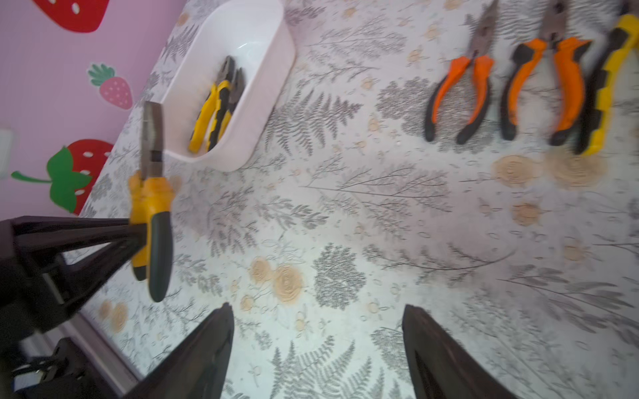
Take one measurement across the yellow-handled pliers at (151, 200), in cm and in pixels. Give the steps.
Physical span ≈ 15.9 cm
Edges: (150, 101), (153, 299)
Span in the image = √((153 - 150)² + (299 - 101)²) = 198 px
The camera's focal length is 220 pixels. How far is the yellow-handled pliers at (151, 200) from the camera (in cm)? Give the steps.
Distance = focal length · physical span / span in the image = 220 · 15.9 / 198 = 17.7 cm
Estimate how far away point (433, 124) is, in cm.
23.3
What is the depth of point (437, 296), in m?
0.202
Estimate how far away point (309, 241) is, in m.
0.263
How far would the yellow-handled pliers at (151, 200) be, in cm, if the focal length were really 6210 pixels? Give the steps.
Distance = focal length · physical span / span in the image = 6210 · 15.9 / 198 = 498.7 cm
